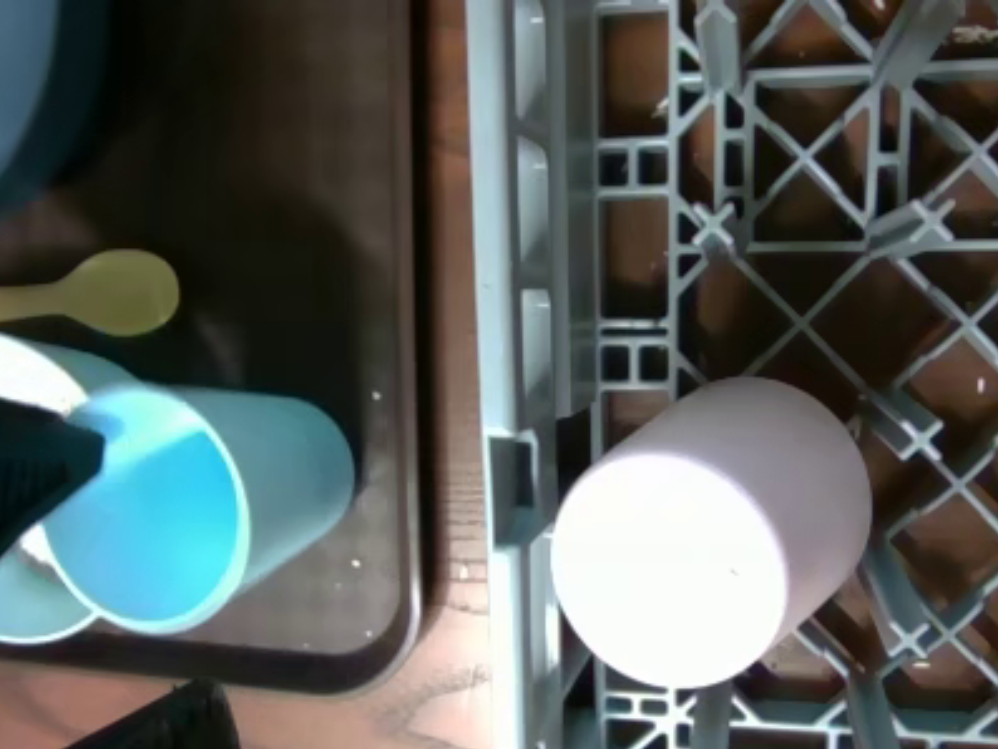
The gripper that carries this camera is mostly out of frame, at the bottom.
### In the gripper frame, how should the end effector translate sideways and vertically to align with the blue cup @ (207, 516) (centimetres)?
left by 15.4 / down by 7.7

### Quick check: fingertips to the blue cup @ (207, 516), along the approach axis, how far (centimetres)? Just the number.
19.0

